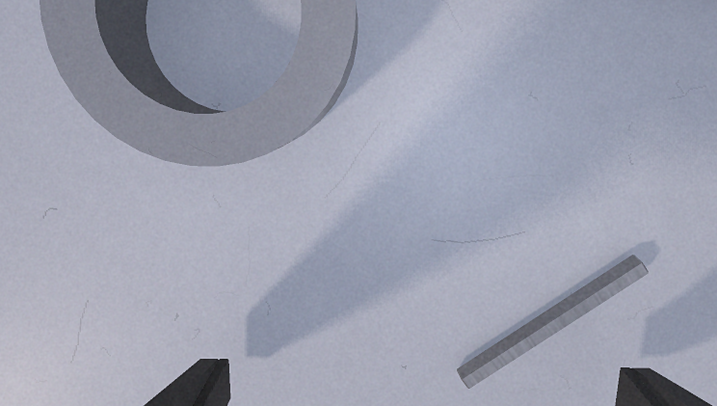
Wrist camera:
<question>Where along the depth axis is pixel 326,235, counting from the camera? Use a full sentence.</question>
<answer>Along the camera's viewing axis, pixel 326,235 is 4.3 inches out.</answer>
<question>What's the depth to pixel 609,43? Use a full sentence.</question>
<answer>From where the picture was taken, pixel 609,43 is about 3.9 inches away.</answer>
<question>I'd like the distance from the camera to pixel 36,338. Use a full sentence.</question>
<answer>The estimated depth of pixel 36,338 from the camera is 4.5 inches.</answer>
